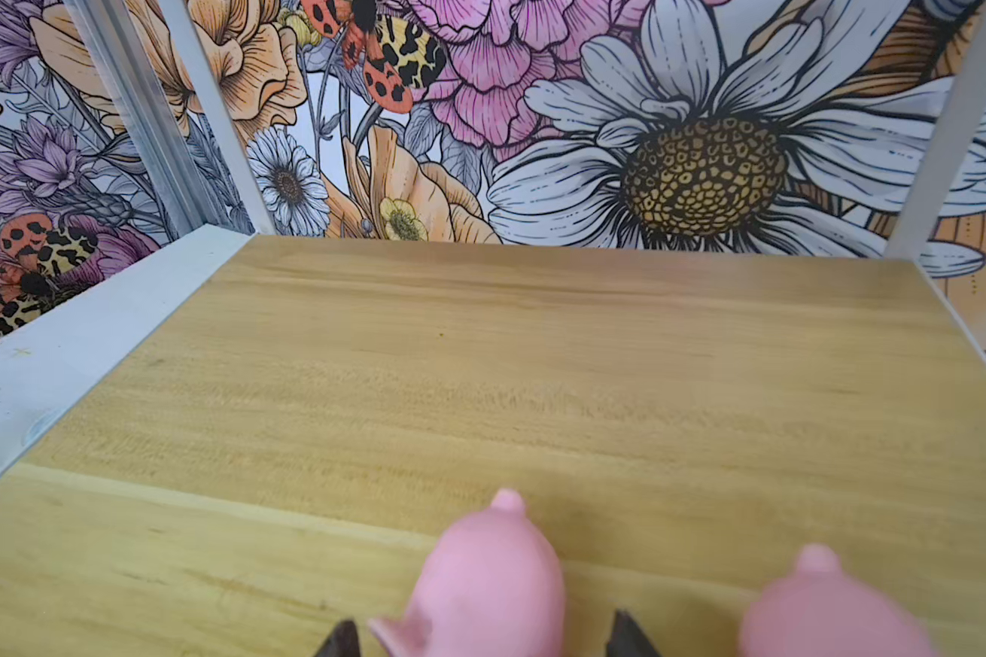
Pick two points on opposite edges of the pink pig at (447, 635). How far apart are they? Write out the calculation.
Real size ≈ 3.2 cm
Edge pixels: (375, 635), (562, 635)
Size in pixels = 562 - 375 = 187 px
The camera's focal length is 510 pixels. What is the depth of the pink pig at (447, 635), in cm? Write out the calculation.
Depth = focal length * real size / size in pixels = 510 * 3.2 / 187 = 8.7 cm
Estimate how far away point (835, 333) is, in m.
0.167
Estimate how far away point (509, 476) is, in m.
0.138
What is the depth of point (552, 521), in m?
0.128
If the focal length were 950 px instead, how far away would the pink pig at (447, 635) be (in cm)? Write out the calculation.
Depth = focal length * real size / size in pixels = 950 * 3.2 / 187 = 16.3 cm
